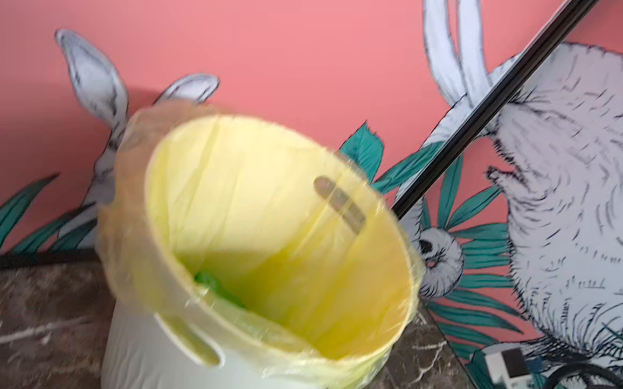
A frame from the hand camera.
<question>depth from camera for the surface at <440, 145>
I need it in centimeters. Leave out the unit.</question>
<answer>83.1</answer>
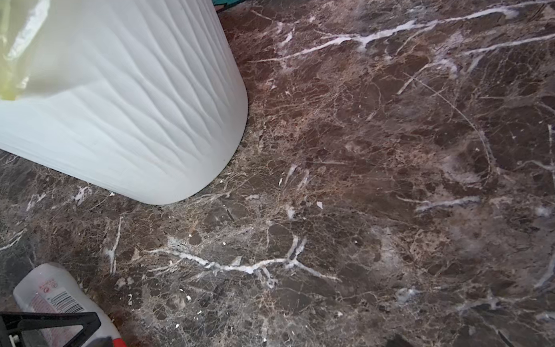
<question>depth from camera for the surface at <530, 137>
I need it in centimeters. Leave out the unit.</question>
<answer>25.9</answer>
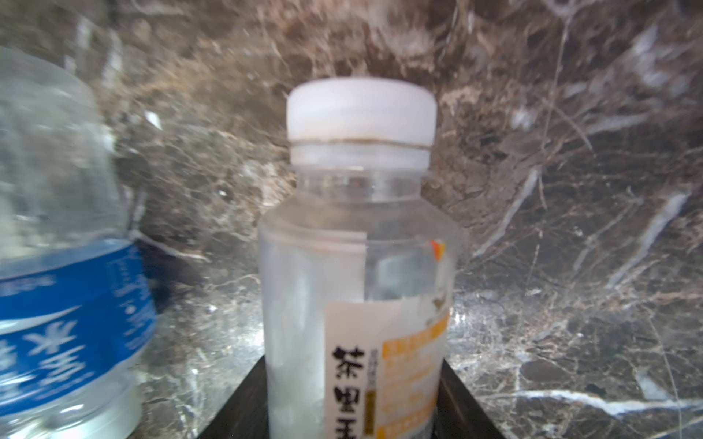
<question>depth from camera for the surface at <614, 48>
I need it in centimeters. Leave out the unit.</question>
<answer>9.0</answer>
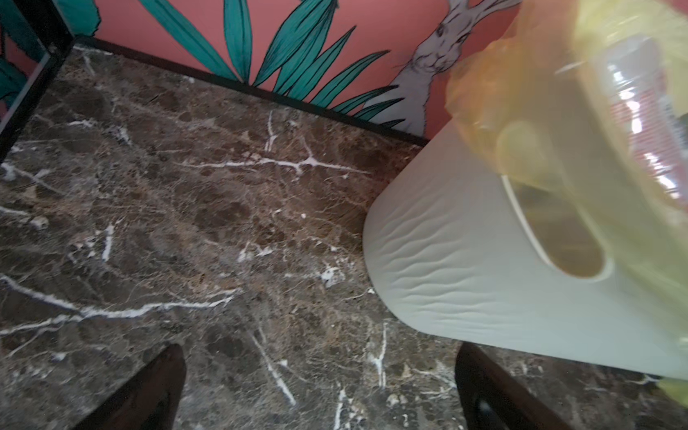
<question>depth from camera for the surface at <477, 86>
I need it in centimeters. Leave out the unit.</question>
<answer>20.7</answer>
